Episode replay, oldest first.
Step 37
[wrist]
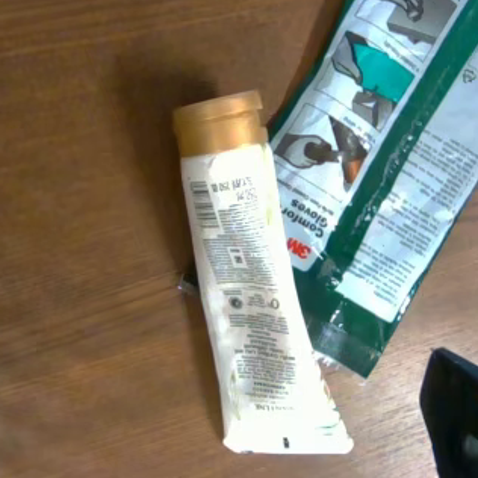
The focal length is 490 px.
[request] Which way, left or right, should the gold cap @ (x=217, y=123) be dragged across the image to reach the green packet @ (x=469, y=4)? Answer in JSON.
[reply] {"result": "right"}
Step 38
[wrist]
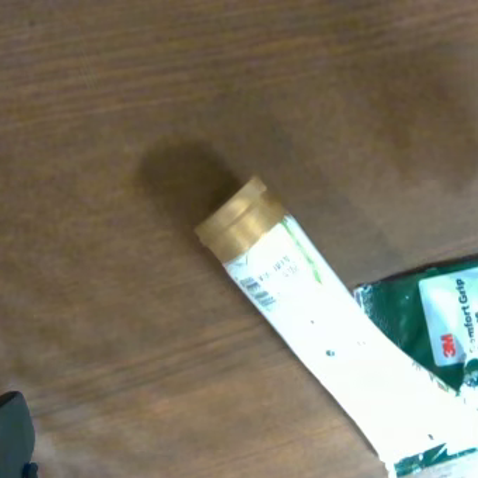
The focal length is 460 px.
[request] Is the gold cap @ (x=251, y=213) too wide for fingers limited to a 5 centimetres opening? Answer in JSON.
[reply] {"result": false}
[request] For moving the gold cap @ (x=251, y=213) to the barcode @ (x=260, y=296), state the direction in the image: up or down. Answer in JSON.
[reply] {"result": "down"}
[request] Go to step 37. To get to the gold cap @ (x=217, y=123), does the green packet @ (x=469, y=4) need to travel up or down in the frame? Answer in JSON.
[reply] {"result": "down"}
